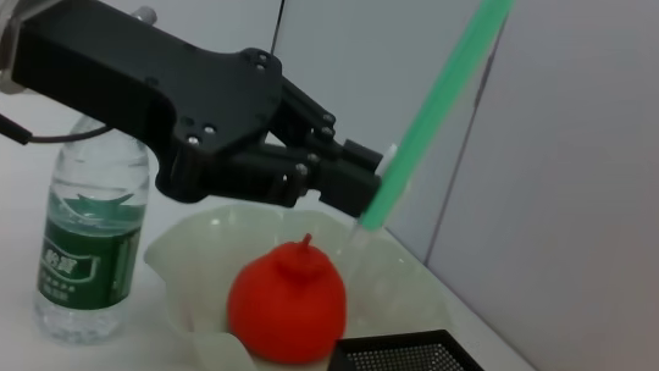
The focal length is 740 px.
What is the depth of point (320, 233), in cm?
61.2
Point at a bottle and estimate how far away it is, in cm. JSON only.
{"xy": [90, 237], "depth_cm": 45.7}
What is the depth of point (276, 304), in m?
0.501
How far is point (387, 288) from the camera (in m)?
0.587
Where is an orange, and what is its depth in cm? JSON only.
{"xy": [288, 305], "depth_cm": 50.2}
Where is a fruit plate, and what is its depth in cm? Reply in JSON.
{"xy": [184, 261], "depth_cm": 54.1}
